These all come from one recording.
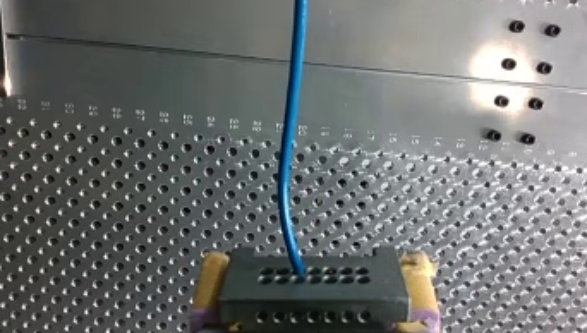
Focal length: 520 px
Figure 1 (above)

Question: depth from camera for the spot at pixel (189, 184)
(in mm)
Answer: 466 mm

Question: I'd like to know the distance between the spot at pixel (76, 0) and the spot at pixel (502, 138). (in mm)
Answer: 372 mm

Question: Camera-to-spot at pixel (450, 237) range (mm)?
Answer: 475 mm

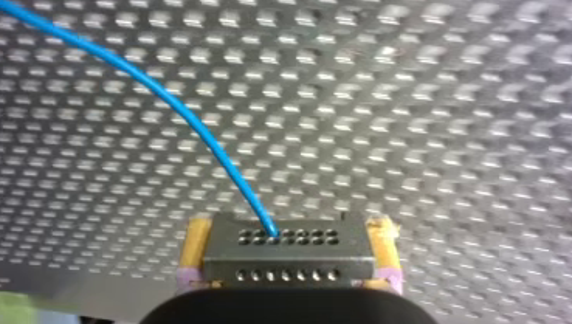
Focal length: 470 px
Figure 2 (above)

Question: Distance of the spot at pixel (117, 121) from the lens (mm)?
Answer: 293 mm

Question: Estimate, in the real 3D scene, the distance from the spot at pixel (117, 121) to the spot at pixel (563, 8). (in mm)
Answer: 246 mm

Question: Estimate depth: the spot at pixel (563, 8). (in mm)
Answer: 202 mm

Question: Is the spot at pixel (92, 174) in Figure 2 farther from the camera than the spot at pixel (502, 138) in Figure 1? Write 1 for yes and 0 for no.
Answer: 0

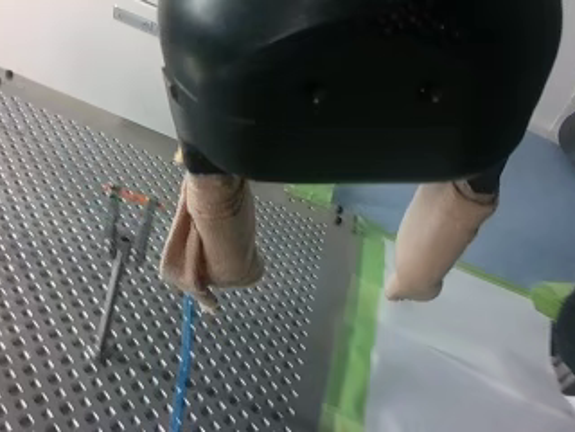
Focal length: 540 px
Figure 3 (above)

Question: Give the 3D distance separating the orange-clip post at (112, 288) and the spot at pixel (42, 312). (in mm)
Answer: 102 mm

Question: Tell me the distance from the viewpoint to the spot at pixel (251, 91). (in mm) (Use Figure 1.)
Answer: 445 mm

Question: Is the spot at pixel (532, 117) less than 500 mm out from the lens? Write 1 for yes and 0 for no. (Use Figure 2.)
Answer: 1

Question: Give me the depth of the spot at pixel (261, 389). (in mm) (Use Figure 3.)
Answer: 488 mm

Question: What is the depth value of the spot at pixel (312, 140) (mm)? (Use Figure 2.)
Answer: 269 mm

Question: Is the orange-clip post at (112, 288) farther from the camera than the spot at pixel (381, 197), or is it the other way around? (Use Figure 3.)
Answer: The spot at pixel (381, 197)

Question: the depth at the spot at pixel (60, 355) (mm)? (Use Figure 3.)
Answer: 445 mm

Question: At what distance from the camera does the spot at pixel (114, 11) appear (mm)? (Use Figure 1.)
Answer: 431 mm

